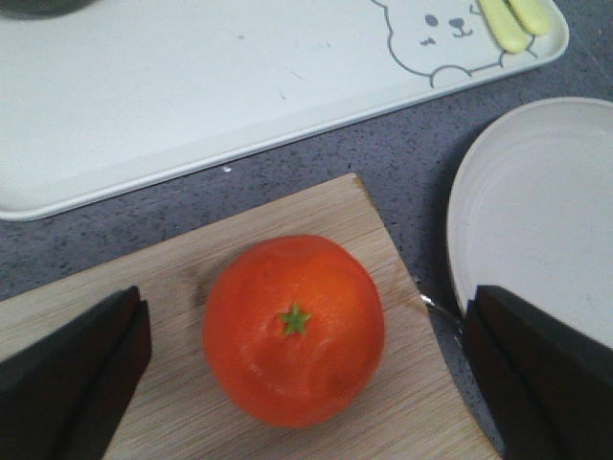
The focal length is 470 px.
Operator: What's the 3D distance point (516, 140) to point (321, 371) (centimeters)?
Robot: 19.7 cm
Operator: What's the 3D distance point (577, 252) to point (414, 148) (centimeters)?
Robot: 11.2 cm
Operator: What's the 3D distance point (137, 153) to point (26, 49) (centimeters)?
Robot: 9.0 cm
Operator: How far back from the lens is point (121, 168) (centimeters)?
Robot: 24.4 cm
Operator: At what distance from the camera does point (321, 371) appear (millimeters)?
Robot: 163 mm
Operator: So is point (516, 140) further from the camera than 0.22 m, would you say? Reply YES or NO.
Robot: YES
